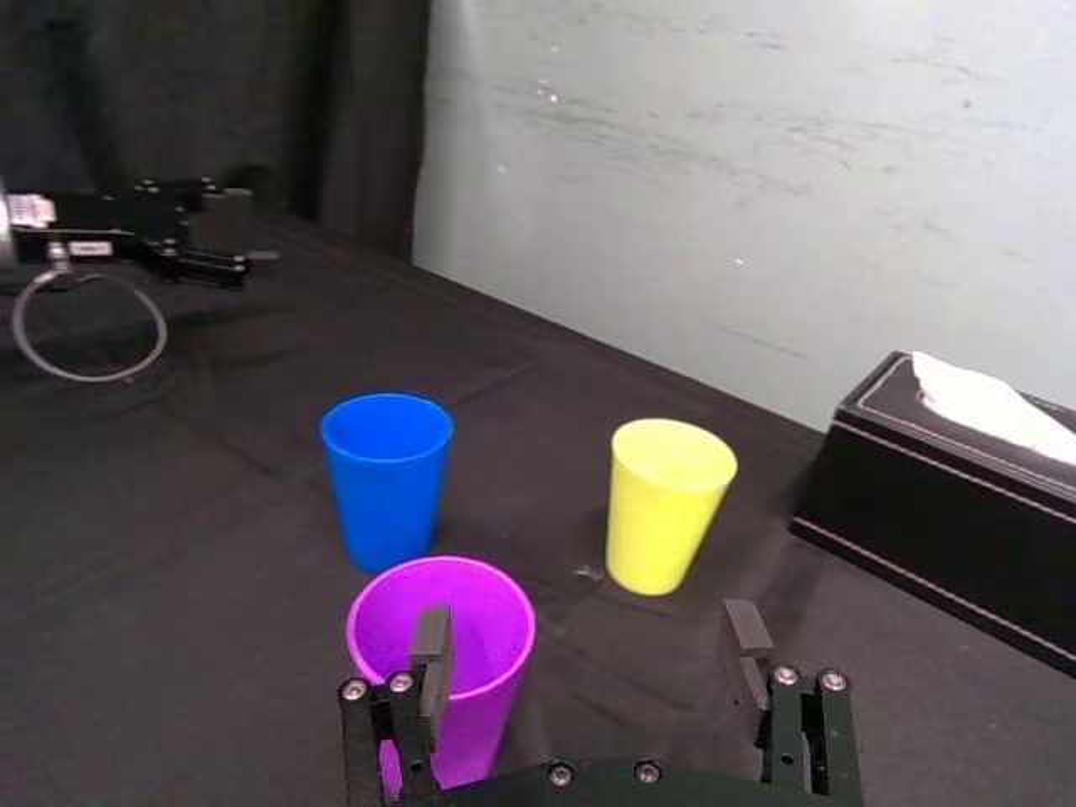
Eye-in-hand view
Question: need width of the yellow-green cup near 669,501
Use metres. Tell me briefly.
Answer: Approximately 0.055 m.

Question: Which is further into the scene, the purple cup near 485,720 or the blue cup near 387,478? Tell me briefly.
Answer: The blue cup is more distant.

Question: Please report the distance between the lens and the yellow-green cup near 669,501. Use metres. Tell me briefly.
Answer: I'd estimate 0.320 m.

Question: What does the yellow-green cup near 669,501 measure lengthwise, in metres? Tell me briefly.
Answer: About 0.095 m, I think.

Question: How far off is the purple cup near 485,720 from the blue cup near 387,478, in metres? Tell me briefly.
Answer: It comes to 0.129 m.

